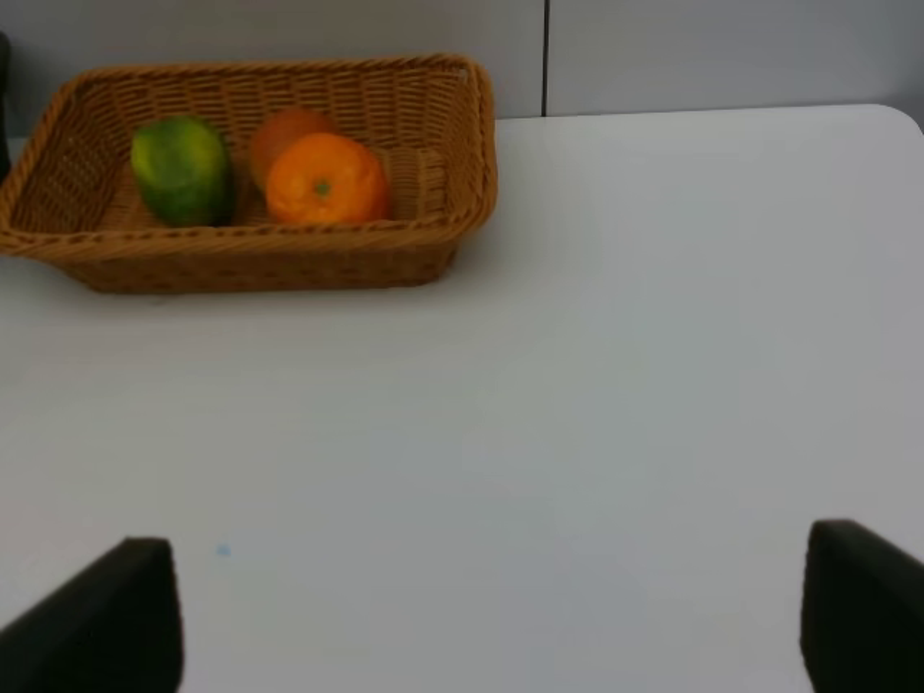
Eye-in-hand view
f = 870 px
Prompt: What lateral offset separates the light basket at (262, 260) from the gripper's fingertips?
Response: 12.0 cm to the left

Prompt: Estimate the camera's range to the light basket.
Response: ~51.2 cm

